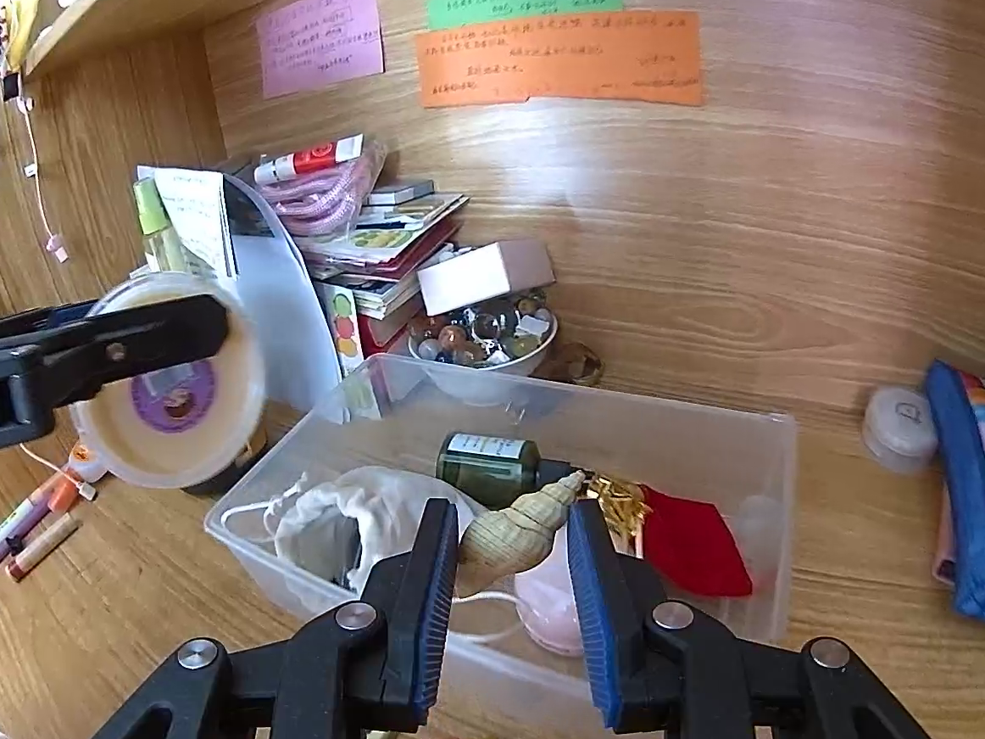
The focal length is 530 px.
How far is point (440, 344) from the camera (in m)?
0.366
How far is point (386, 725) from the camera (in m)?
0.065
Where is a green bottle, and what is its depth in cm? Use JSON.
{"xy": [489, 461], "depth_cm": 28.8}
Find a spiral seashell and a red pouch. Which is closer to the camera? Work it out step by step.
Spiral seashell: at (520, 523), depth ≈ 12.0 cm
Red pouch: at (693, 545), depth ≈ 23.7 cm
Comparison: 12.0 < 23.7
Answer: spiral seashell
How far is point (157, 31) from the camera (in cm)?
30.2
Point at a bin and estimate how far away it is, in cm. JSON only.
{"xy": [685, 418], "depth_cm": 26.0}
